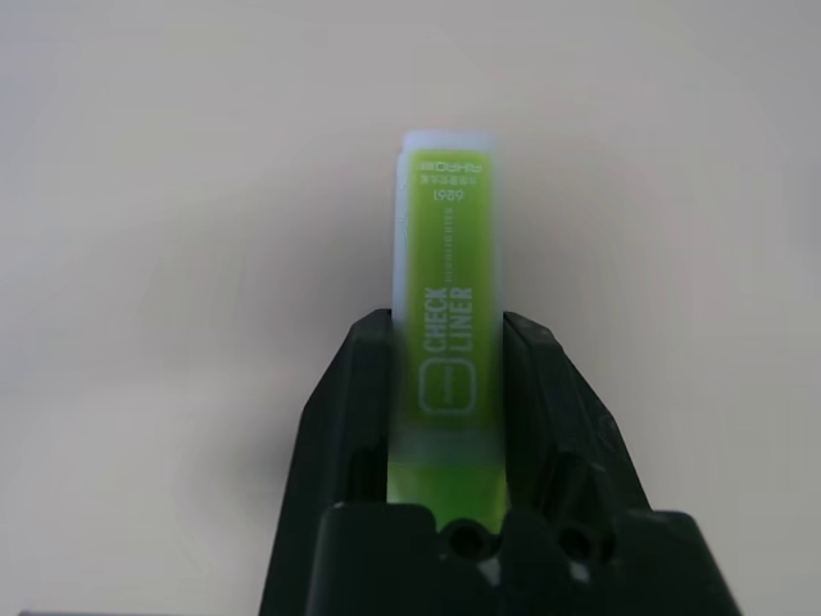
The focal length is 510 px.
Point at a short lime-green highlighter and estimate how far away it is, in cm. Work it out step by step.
Position in the image: (445, 347)
Endpoints: (395, 333), (500, 333)
Apparent size = 500 - 395 = 105 px
Physical size ≈ 2.1 cm
Distance = focal length · physical size / apparent size = 510 · 2.1 / 105 = 10.2 cm
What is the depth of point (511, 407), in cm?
9.6
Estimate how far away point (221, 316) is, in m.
0.122
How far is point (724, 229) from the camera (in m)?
0.121
